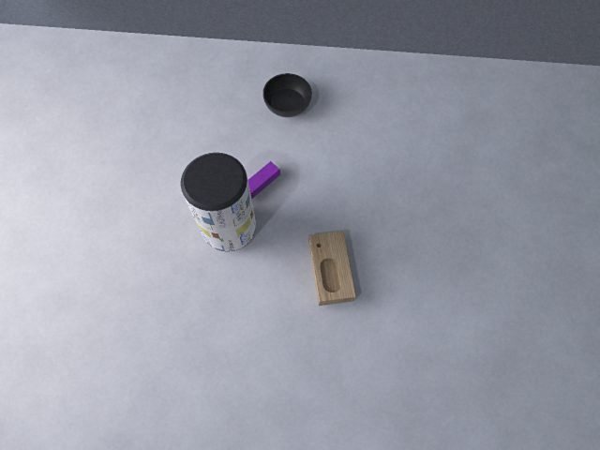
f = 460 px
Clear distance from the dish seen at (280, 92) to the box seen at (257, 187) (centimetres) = 7
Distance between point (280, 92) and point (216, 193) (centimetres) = 26
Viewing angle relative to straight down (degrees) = 23
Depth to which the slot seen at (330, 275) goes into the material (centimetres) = 1
